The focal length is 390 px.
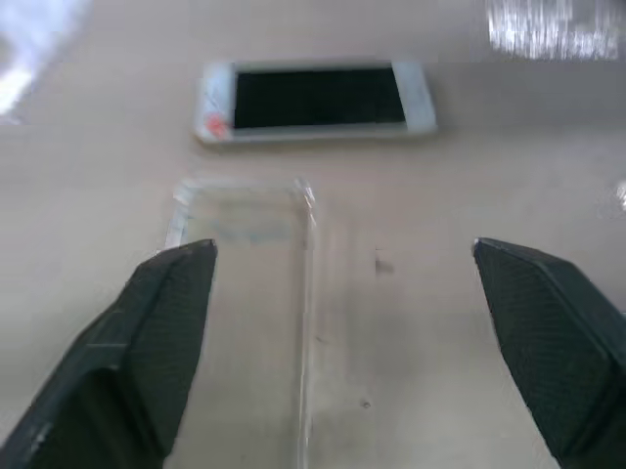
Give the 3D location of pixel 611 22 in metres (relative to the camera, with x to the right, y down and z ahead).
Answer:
(0.182, -0.131, 0.233)

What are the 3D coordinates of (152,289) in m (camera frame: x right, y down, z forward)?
(-0.029, 0.010, 0.069)

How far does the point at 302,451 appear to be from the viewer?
0.123 meters

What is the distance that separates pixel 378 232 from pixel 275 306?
0.054m

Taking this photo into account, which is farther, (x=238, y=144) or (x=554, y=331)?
(x=238, y=144)

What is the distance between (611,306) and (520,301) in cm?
1.7

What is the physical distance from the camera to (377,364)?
13.8cm

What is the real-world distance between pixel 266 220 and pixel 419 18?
6.60 inches

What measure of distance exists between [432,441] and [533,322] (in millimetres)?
69

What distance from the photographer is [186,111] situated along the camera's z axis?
19.8 centimetres

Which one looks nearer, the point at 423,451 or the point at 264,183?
the point at 423,451

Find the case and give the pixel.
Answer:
(245, 283)

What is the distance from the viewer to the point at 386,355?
13.9 centimetres

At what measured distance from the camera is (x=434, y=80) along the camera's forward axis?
20.8 centimetres

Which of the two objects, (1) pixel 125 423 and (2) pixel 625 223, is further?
(2) pixel 625 223

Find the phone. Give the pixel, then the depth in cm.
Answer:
(315, 101), 19.9 cm

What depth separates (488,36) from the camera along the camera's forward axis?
22.8 cm

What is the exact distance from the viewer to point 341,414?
0.426 ft

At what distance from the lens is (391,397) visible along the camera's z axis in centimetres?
13.2
